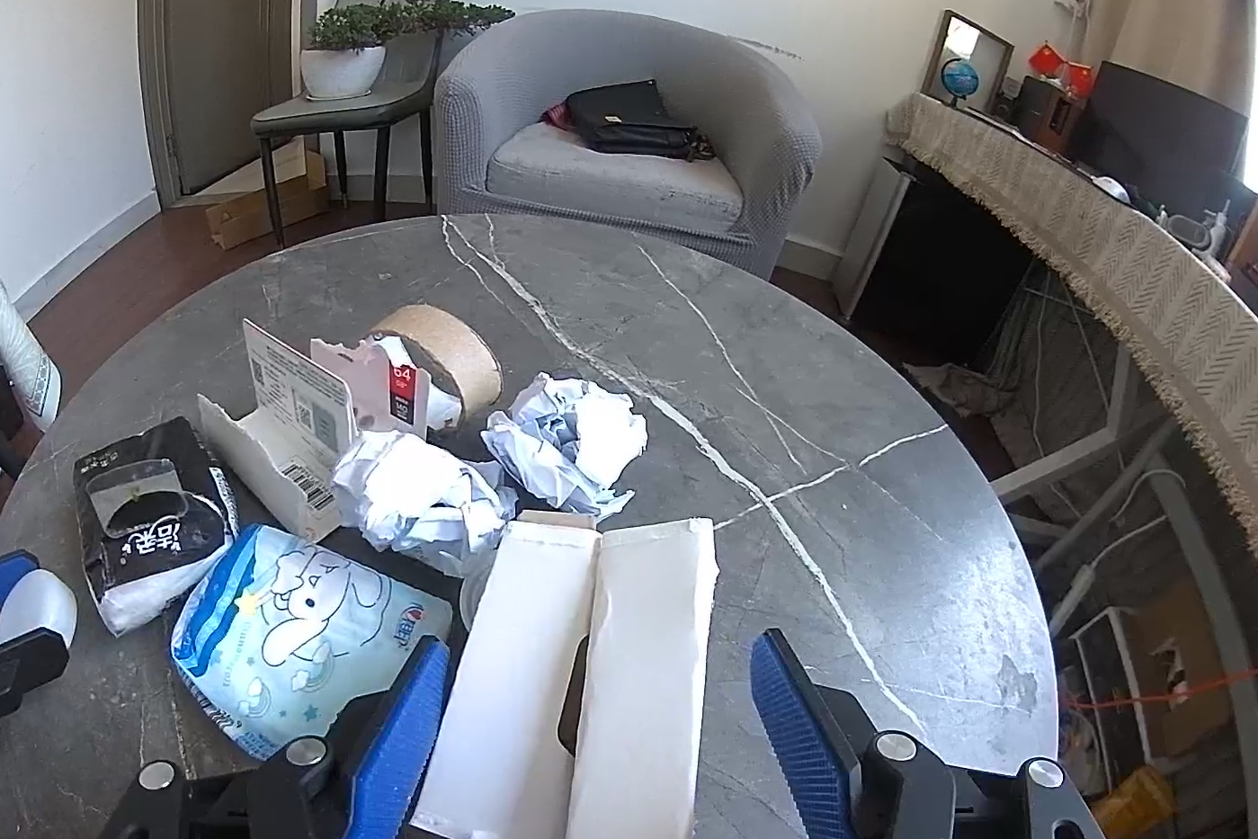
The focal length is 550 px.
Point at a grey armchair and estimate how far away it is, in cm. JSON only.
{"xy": [727, 206], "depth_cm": 90.2}
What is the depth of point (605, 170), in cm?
88.5
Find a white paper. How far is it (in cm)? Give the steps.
Pixel: (408, 494)
Edge pixels: (394, 549), (444, 451)
Size in pixels = √((444 - 394)² + (549 - 451)²) = 110 px
Real size ≈ 2.9 cm
Distance = focal length · real size / size in pixels = 550 · 2.9 / 110 = 14.5 cm
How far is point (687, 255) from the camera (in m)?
0.34
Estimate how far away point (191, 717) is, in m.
0.12
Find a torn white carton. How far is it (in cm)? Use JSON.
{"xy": [503, 786], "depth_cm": 9.7}
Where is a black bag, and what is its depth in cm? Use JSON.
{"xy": [618, 120], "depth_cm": 97.0}
